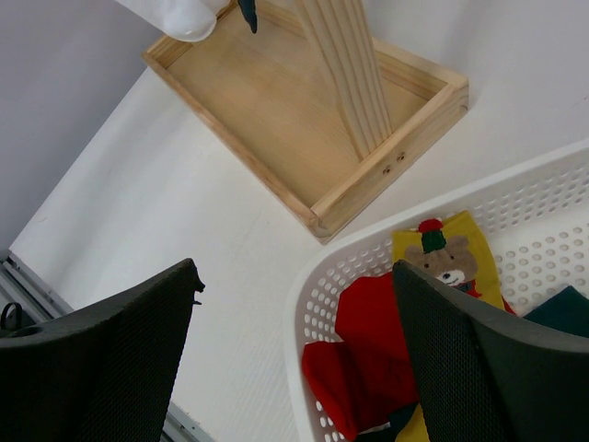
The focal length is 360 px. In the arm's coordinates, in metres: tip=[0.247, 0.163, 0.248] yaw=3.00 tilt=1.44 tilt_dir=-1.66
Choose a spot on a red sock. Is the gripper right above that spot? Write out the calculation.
Red sock: at (368, 350)
Going straight down, the gripper lands at: (382, 348)
Error right in the picture ≈ -0.014 m
Error up in the picture ≈ 0.002 m
Picture right, in the arm's axes = (cos(yaw), sin(yaw)) = (cos(3.00), sin(3.00)) = (-0.990, 0.141)
Picture up, in the arm's axes = (-sin(yaw), cos(yaw)) = (-0.141, -0.990)
Move = error right × picture right + error up × picture up = -0.014 × (-0.990, 0.141) + 0.002 × (-0.141, -0.990) = (0.014, -0.004) m
New position = tip + move = (0.247, 0.163) + (0.014, -0.004) = (0.261, 0.159) m
Length of the move = √(0.014² + (-0.004)²) = 0.015 m
Lined up (within 0.02 m)? 0.015 < 0.02, so yes
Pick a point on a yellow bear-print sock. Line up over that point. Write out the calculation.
Yellow bear-print sock: at (446, 258)
Going straight down, the gripper lands at: (382, 348)
Error right in the picture ≈ 0.063 m
Error up in the picture ≈ 0.060 m
Picture right, in the arm's axes = (cos(yaw), sin(yaw)) = (cos(3.00), sin(3.00)) = (-0.990, 0.141)
Picture up, in the arm's axes = (-sin(yaw), cos(yaw)) = (-0.141, -0.990)
Move = error right × picture right + error up × picture up = 0.063 × (-0.990, 0.141) + 0.060 × (-0.141, -0.990) = (-0.071, -0.051) m
New position = tip + move = (0.247, 0.163) + (-0.071, -0.051) = (0.176, 0.112) m
Length of the move = √((-0.071)² + (-0.051)²) = 0.087 m
Lined up to begin with (within 0.02 m)? 0.087 ≥ 0.02, so no
